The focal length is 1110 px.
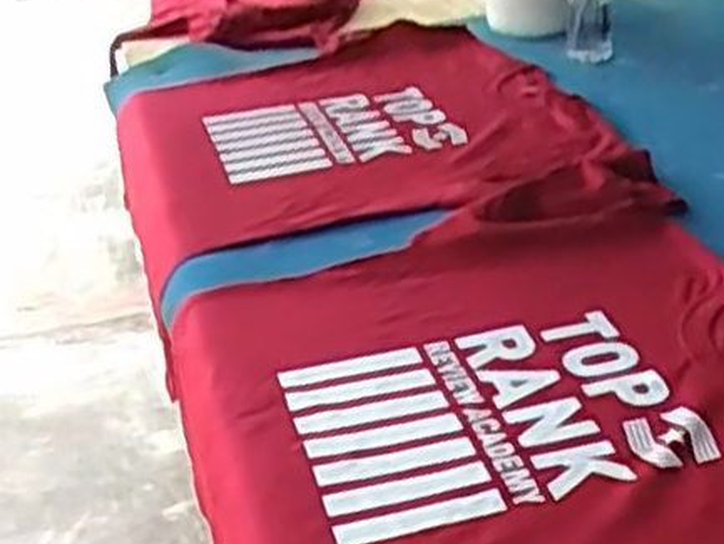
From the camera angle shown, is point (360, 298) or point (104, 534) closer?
point (360, 298)

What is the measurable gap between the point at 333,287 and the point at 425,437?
265mm

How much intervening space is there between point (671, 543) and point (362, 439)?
268 mm

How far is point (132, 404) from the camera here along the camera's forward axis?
2574mm

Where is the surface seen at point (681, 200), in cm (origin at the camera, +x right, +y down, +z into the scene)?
(36.2, -8.1, 125.6)

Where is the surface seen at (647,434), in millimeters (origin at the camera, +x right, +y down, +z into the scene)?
(233, 132, 897)

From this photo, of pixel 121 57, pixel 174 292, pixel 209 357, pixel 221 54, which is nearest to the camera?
pixel 209 357

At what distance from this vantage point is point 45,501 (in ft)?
7.344

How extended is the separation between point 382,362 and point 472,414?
0.353 feet

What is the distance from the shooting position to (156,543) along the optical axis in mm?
2138

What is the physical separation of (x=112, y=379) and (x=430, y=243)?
1.656 meters

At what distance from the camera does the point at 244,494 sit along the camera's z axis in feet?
2.911

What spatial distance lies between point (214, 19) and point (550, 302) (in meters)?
1.229

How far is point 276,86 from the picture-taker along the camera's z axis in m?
1.697

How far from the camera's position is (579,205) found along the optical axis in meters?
1.229

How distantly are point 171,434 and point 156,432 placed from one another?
1.34 inches

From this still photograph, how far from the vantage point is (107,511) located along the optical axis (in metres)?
2.227

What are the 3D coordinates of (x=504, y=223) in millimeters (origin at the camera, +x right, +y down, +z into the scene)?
(154, -52, 1205)

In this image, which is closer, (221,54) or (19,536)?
(221,54)

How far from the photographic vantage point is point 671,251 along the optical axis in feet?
3.761

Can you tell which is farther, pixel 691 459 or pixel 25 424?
pixel 25 424

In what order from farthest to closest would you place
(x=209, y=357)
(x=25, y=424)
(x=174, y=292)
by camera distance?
(x=25, y=424) > (x=174, y=292) > (x=209, y=357)

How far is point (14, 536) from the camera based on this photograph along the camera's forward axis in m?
2.127
